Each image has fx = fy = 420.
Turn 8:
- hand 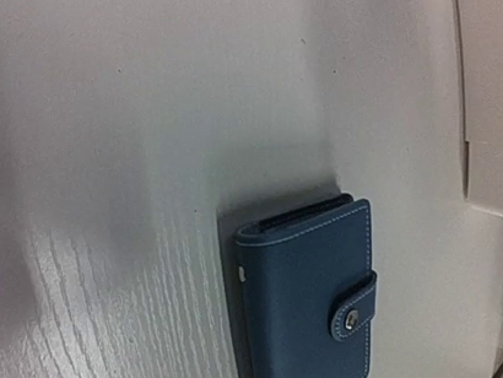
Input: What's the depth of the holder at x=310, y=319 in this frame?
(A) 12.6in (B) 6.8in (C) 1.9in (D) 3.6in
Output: (B)
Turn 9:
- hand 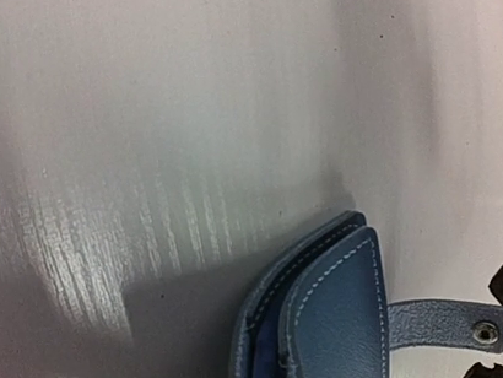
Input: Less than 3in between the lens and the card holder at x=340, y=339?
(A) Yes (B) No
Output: (B)
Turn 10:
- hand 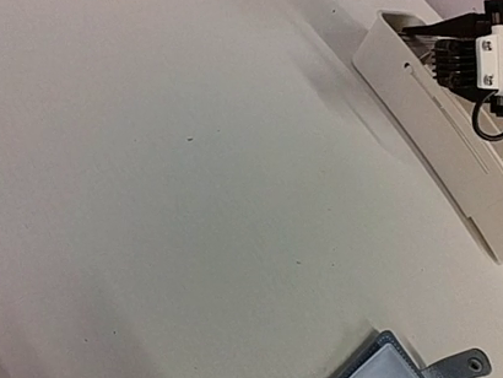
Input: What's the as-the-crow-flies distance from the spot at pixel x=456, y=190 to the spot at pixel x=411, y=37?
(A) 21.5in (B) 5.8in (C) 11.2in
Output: (B)
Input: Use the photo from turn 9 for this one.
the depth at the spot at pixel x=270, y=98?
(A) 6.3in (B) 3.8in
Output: (B)
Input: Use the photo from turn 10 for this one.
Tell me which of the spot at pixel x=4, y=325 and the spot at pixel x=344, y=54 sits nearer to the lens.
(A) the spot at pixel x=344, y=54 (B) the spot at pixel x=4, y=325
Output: (B)
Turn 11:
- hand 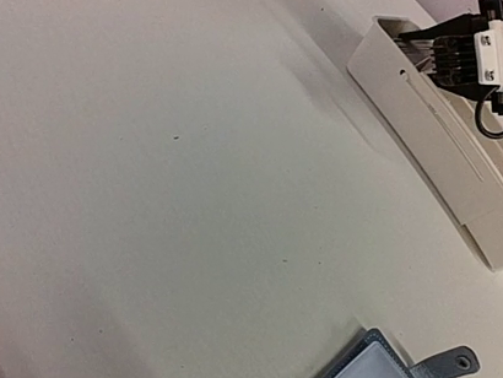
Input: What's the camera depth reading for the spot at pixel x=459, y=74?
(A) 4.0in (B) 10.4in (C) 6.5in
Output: (B)
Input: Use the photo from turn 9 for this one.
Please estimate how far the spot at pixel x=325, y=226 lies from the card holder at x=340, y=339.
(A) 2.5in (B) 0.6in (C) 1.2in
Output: (C)
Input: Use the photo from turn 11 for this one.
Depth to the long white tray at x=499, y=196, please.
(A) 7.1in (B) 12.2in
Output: (B)
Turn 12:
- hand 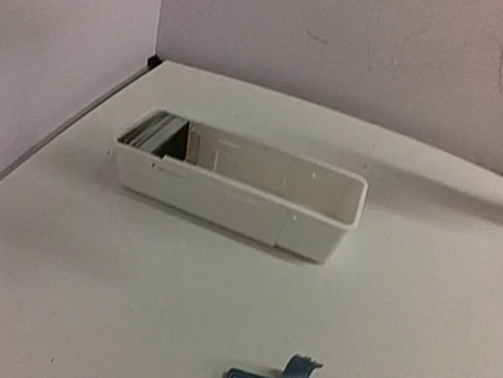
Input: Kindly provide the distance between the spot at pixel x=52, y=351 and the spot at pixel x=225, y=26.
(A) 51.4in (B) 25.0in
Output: (B)
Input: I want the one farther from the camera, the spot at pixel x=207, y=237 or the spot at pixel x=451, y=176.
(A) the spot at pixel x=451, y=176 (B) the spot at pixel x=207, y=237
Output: (A)
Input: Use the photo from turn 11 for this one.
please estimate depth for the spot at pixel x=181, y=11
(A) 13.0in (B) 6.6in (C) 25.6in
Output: (A)
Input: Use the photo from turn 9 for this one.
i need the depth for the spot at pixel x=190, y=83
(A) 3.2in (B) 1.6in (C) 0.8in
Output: (A)
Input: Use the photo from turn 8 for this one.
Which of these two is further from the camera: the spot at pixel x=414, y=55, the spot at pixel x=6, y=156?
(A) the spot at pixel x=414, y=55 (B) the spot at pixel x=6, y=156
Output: (A)
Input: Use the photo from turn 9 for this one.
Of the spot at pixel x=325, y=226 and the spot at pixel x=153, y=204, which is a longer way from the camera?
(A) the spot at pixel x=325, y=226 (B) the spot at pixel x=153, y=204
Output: (A)
